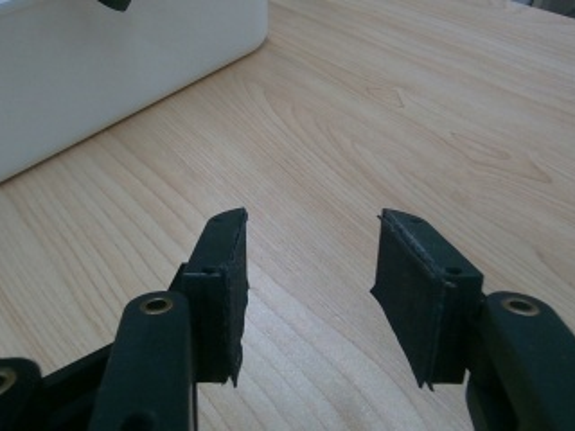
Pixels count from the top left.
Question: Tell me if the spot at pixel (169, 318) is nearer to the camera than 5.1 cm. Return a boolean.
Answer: false

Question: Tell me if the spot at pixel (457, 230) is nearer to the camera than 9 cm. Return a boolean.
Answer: false

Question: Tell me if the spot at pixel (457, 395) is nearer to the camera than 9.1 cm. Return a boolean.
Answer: false

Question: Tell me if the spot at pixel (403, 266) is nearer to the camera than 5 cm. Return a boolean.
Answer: false

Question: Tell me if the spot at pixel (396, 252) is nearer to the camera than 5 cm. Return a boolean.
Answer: false

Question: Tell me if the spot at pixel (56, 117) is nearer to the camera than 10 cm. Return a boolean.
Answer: false

